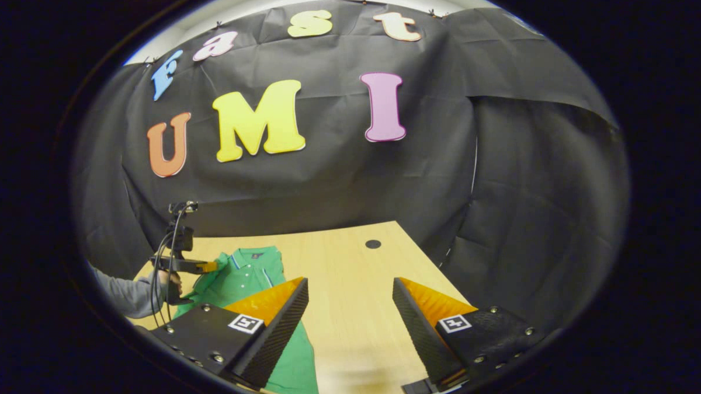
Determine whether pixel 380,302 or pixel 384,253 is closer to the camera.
pixel 380,302
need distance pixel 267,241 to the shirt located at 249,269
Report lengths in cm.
18.8
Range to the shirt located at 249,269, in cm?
50.2
